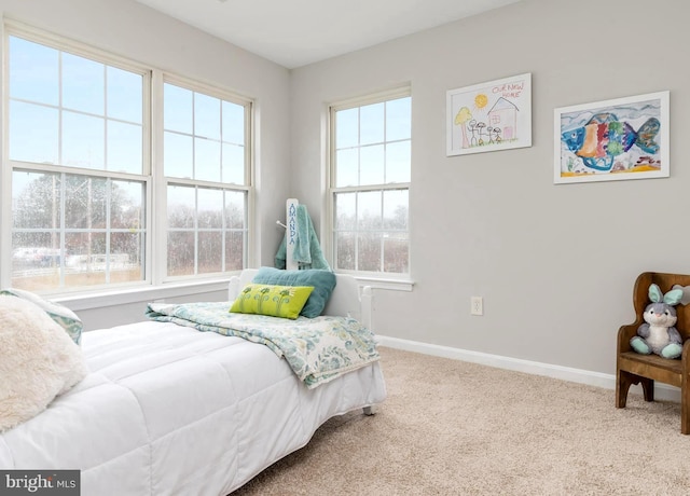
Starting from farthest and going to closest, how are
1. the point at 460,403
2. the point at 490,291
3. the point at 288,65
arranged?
the point at 288,65
the point at 490,291
the point at 460,403

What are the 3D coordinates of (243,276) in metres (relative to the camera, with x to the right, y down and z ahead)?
(-0.63, 0.18, 2.72)

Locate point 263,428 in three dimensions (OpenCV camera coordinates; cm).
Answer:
(-30, 67, 164)

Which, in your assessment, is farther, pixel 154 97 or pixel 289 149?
pixel 289 149

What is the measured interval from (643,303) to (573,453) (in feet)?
3.39

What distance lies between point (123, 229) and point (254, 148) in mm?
1406

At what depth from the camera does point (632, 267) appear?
2635 mm

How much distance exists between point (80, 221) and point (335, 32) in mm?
2313

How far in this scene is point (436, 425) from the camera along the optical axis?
2.19m

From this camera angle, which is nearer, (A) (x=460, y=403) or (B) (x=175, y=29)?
(A) (x=460, y=403)

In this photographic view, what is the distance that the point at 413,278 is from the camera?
3.54 meters

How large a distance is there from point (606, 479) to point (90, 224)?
314 centimetres

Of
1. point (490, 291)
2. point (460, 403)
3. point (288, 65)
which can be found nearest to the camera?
point (460, 403)

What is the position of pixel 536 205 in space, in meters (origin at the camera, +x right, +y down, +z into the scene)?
(1.28, -0.28, 2.95)

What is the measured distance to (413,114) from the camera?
11.5ft

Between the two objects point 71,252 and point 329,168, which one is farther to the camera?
point 329,168

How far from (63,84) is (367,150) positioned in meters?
2.27

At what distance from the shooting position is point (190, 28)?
3.36 meters

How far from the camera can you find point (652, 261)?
2.57 m

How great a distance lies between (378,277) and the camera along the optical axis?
3.79 m

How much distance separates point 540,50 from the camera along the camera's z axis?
290 centimetres

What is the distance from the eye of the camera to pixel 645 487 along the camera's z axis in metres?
1.66

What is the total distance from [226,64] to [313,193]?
1.31m
